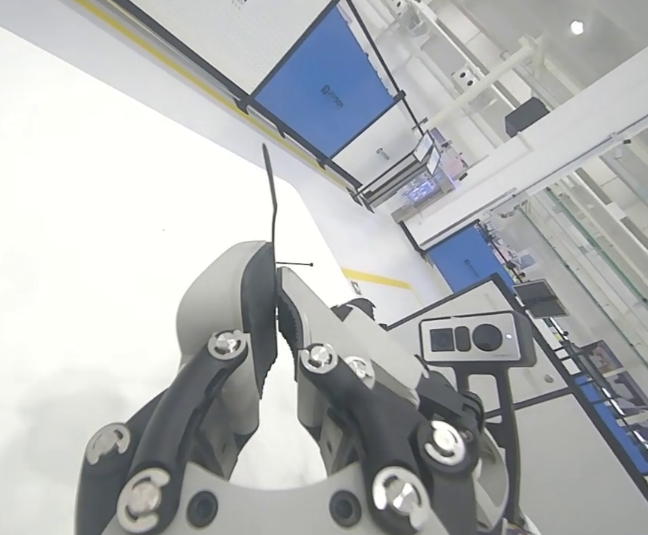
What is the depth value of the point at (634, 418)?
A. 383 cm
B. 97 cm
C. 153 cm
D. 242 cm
A
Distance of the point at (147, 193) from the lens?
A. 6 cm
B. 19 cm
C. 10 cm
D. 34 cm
D
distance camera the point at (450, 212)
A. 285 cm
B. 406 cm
B
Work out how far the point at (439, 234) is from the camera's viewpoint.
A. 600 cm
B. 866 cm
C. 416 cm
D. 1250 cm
C
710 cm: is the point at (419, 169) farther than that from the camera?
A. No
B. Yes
A
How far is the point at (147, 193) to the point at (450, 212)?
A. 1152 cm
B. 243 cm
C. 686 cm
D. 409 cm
D
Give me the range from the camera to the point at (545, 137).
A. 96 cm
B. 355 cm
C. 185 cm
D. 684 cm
B
